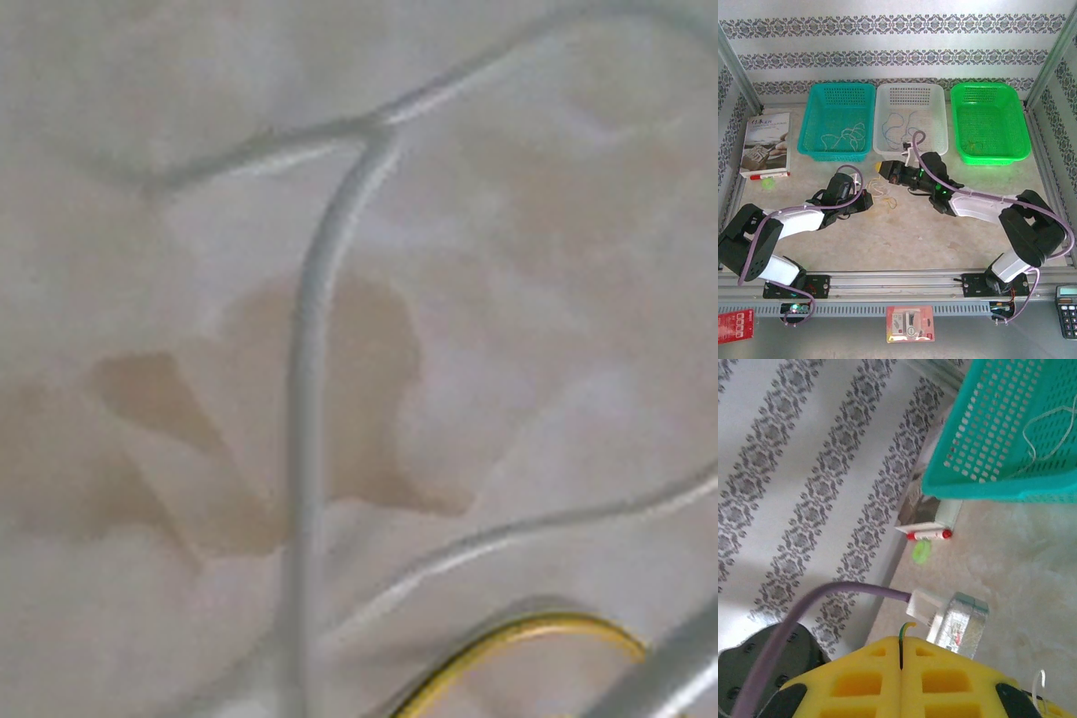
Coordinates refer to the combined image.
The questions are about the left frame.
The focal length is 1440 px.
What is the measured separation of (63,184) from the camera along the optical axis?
0.130m

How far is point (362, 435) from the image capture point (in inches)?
5.80

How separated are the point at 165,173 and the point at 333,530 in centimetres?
3.8

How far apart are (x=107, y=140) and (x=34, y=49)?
1.0 centimetres

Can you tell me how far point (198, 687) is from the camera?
130 mm

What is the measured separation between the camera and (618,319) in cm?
17.6

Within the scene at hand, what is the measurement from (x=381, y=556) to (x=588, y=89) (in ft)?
0.219

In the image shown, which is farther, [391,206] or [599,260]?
[599,260]

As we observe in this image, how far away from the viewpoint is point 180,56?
141 millimetres

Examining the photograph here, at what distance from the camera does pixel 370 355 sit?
0.492 ft

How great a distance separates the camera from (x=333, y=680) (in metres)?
0.140

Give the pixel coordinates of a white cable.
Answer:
(297, 460)

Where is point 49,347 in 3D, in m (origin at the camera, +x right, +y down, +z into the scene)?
(-0.027, -0.001, 0.126)

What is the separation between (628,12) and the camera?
0.612ft

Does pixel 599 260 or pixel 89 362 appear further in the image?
pixel 599 260

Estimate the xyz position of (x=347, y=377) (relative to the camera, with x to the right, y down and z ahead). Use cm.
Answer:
(-0.1, 0.2, 14.7)

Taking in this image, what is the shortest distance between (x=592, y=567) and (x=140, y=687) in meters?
0.062
